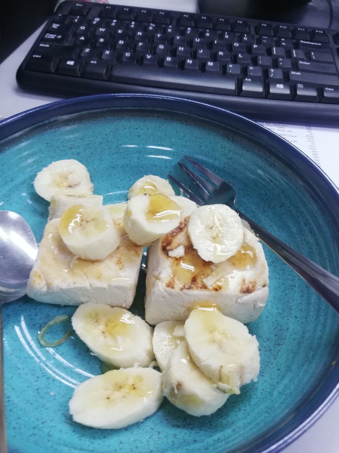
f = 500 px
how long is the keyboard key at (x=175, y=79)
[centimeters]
10.1 cm.
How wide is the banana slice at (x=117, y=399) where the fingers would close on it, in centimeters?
3.1 cm.
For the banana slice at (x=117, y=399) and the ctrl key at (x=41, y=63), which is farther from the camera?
The ctrl key.
